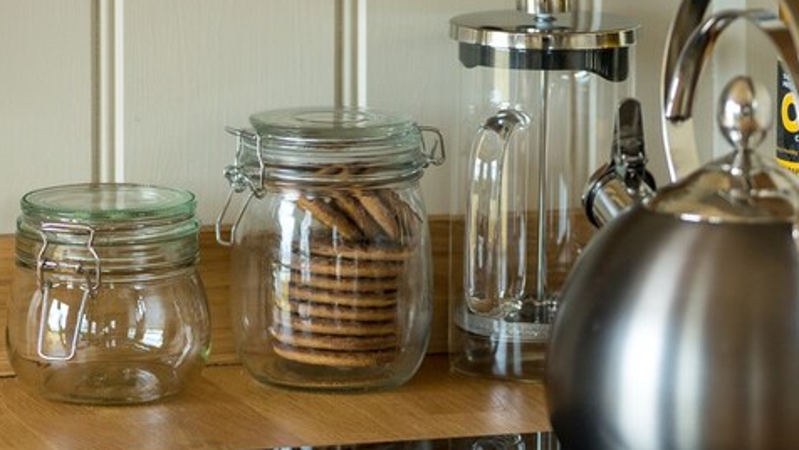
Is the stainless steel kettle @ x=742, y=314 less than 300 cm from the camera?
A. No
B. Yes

B

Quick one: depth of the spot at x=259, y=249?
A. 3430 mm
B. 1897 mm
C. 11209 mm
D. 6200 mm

B

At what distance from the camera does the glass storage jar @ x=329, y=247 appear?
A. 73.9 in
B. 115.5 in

A

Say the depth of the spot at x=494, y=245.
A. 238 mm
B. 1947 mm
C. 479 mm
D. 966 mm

B

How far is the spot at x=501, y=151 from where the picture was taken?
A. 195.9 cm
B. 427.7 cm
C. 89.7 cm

A

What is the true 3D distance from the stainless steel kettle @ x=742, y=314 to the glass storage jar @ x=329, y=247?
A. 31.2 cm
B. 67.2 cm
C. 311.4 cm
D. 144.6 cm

A

